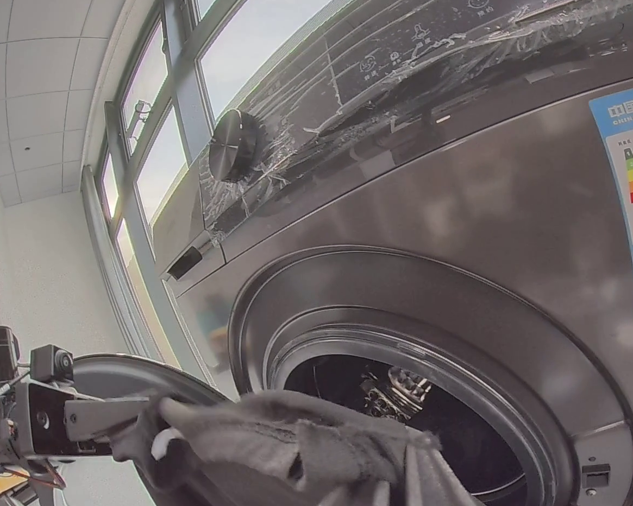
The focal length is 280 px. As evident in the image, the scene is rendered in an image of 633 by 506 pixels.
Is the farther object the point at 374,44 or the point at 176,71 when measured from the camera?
the point at 176,71

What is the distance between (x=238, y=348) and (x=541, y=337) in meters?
0.315

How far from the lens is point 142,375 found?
32.5 cm

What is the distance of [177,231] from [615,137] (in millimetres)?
400

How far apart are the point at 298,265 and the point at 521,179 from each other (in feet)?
0.540

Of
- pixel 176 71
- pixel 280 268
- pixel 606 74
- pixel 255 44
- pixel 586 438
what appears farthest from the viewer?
pixel 176 71

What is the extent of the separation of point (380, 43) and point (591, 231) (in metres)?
0.148

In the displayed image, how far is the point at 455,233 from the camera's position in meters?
0.135

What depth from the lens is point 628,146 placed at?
7.1 centimetres

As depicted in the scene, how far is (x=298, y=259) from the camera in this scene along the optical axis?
0.221 m

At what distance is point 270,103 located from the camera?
20.4 cm

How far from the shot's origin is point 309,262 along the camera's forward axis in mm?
214

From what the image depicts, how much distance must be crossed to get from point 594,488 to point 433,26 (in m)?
0.324

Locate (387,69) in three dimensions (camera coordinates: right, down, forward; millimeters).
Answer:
(32, -98, 133)

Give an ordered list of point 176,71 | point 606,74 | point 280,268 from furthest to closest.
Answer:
1. point 176,71
2. point 280,268
3. point 606,74

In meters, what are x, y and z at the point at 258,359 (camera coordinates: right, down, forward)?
(-0.070, 0.120, 0.317)

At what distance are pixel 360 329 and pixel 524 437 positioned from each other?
143mm

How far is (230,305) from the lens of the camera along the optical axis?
1.013 feet

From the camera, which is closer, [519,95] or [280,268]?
[519,95]

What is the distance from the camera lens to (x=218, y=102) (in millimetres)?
1370

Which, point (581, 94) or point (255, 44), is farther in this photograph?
point (255, 44)

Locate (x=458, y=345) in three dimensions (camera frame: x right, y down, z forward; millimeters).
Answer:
(88, 59, 156)

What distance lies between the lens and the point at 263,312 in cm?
27.9
